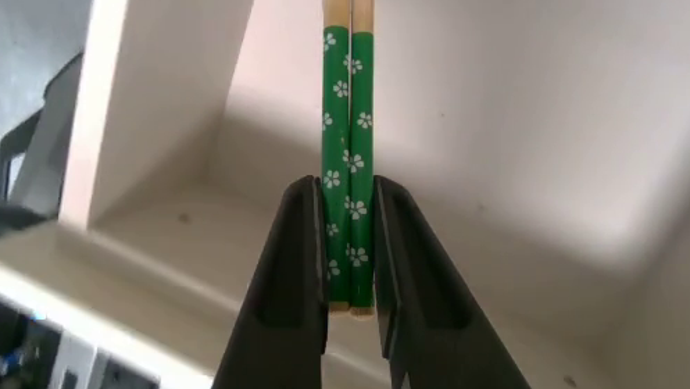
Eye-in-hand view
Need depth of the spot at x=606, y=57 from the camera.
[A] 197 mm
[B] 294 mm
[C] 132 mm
B
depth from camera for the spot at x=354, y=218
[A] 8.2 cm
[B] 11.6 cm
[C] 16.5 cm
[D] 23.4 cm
B
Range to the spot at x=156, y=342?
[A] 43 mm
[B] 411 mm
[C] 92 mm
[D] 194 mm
D
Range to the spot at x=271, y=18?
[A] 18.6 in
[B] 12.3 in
B
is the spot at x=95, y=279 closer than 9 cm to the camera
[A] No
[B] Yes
A
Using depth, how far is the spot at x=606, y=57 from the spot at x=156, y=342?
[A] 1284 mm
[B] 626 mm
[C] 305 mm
C
